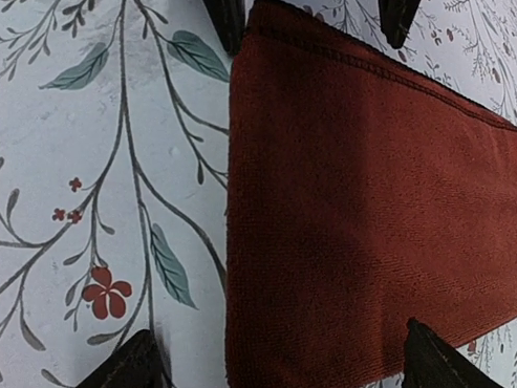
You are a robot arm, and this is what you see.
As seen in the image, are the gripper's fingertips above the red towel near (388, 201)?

no

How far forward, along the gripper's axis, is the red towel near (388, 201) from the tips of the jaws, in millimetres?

62 millimetres

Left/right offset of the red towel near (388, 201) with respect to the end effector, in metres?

right 0.046 metres

